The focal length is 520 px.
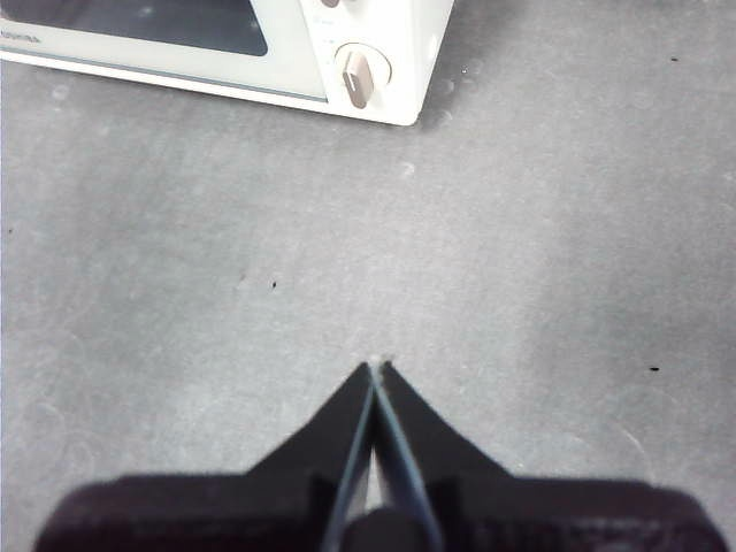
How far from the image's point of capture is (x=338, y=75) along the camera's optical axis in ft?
1.090

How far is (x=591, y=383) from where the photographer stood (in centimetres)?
31.4

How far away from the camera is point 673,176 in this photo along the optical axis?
1.180 feet

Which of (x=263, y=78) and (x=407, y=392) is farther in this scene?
(x=263, y=78)

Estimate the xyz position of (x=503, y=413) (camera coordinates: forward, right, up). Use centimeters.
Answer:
(31.3, 7.6, -8.4)

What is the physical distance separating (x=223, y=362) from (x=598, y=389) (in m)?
0.236

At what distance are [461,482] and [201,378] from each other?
312mm

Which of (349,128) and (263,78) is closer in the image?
(263,78)

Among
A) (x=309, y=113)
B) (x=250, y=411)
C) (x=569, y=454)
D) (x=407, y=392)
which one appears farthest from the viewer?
(x=309, y=113)

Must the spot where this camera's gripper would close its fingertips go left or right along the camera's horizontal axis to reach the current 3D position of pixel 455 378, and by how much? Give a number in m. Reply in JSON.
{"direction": "right", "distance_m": 0.049}

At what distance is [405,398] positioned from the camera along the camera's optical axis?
10.7 centimetres

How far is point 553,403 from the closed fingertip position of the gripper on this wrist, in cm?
21.4

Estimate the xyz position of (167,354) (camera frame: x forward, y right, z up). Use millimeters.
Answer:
(349, -141, -54)

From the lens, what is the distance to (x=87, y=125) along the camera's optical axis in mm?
430

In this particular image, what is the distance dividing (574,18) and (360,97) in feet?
0.723

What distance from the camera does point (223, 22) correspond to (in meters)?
0.326

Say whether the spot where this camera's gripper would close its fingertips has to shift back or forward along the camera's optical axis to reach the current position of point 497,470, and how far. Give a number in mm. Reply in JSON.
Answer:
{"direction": "back", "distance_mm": 53}

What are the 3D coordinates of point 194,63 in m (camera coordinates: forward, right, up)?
(0.371, -0.130, 0.150)

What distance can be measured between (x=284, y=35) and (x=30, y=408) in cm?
29.3

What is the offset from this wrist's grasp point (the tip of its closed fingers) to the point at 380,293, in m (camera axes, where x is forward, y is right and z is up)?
(0.217, 0.002, 0.013)

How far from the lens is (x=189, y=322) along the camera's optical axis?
1.168ft

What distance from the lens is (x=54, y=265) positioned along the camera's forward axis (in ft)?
1.253

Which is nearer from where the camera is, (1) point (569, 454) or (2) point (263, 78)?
(1) point (569, 454)

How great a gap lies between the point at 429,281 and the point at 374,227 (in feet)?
0.188

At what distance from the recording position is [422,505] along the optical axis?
75mm

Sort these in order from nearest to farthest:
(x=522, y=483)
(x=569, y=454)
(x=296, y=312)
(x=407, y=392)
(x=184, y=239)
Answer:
(x=522, y=483), (x=407, y=392), (x=569, y=454), (x=296, y=312), (x=184, y=239)

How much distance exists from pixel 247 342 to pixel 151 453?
8.9cm
